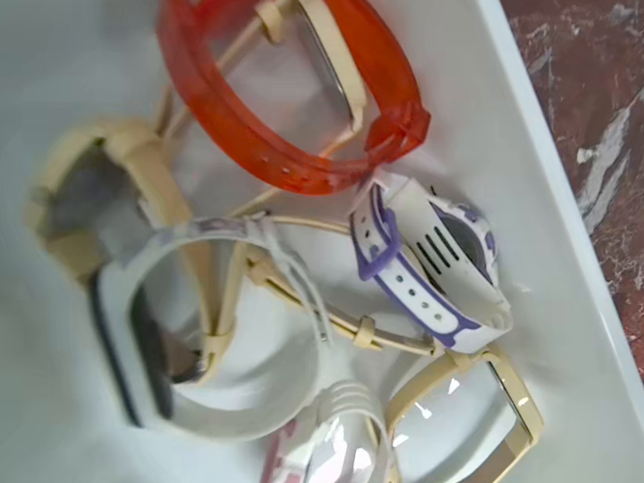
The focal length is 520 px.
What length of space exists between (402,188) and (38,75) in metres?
0.11

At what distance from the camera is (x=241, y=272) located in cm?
16.0

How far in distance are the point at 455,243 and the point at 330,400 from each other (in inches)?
2.54

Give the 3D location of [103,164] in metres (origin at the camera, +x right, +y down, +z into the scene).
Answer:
(-0.056, -0.018, 0.157)

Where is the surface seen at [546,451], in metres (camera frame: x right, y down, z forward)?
(0.093, 0.082, 0.197)

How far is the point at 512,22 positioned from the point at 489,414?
0.476 ft

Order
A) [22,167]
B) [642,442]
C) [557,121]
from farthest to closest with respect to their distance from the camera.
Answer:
[557,121], [22,167], [642,442]

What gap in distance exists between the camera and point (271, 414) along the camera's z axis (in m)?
0.17

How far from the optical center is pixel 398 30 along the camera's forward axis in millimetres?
172

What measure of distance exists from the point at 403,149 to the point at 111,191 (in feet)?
0.28

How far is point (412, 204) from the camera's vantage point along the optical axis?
178mm

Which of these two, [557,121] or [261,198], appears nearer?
[261,198]

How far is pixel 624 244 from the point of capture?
212 millimetres

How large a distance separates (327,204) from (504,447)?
109 millimetres

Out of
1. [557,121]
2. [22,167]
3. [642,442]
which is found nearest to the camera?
[642,442]

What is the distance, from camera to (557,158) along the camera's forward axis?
13.6 centimetres

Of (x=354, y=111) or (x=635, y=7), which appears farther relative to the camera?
(x=635, y=7)

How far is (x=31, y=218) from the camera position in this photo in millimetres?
154

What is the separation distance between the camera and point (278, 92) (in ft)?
0.60

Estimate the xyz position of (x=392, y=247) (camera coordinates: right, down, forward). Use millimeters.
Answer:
(22, 2, 153)

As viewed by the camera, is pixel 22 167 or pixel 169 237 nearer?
pixel 169 237

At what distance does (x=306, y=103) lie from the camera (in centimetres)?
18.4

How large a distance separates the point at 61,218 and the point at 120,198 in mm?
17
